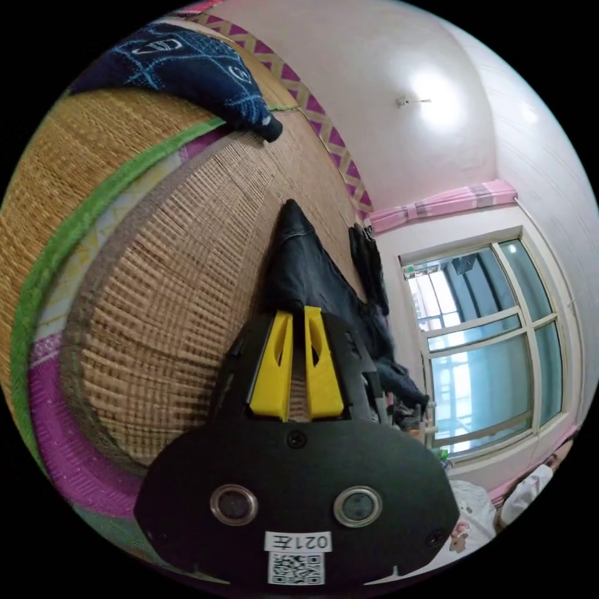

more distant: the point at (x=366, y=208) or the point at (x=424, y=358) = the point at (x=366, y=208)
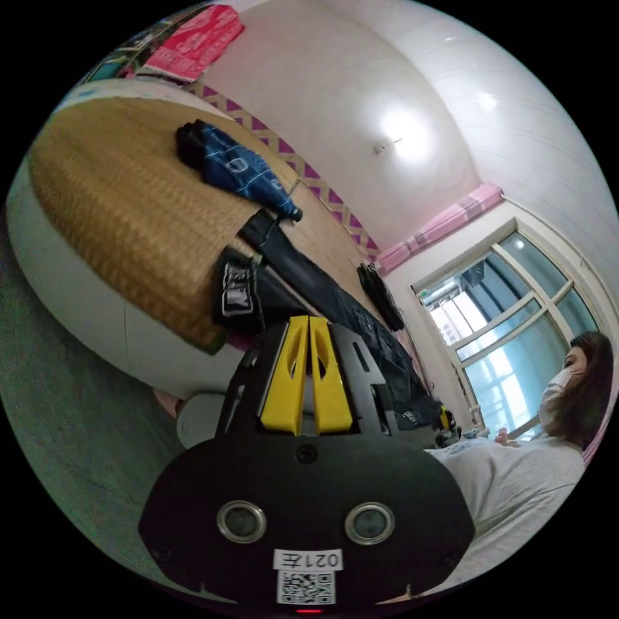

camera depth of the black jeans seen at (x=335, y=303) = 0.6 m
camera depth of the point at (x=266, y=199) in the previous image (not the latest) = 0.3 m
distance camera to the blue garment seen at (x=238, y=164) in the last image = 0.4 m
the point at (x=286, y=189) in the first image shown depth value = 0.4 m
